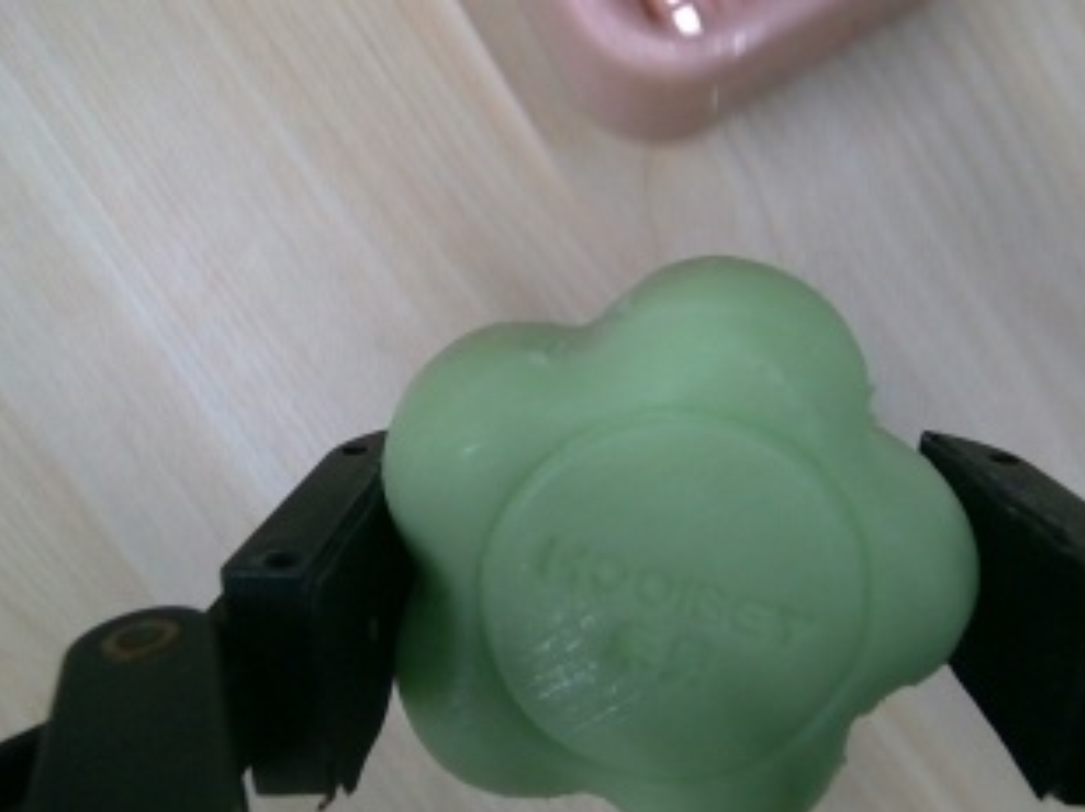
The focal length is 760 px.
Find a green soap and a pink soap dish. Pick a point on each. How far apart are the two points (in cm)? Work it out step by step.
Green soap: pixel (691, 547), depth ~ 6.3 cm
Pink soap dish: pixel (666, 61), depth ~ 12.0 cm
Difference across the image ~ 6.8 cm
Depth difference = 12.0 - 6.3 = 5.7 cm
Straight-line distance = sqrt(difference across the image**2 + depth difference**2) = sqrt(6.8**2 + 5.7**2) = 8.9 cm
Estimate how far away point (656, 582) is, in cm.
6.4
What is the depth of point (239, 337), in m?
0.156
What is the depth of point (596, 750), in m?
0.068
